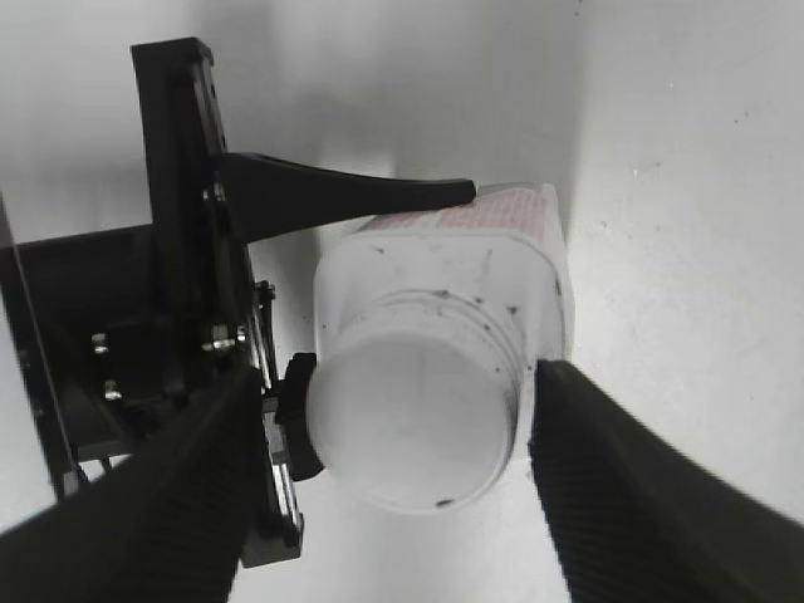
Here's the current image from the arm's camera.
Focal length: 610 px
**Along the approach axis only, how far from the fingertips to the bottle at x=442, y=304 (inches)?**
~0.5 in

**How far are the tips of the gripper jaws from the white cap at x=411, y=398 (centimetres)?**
~0.7 cm

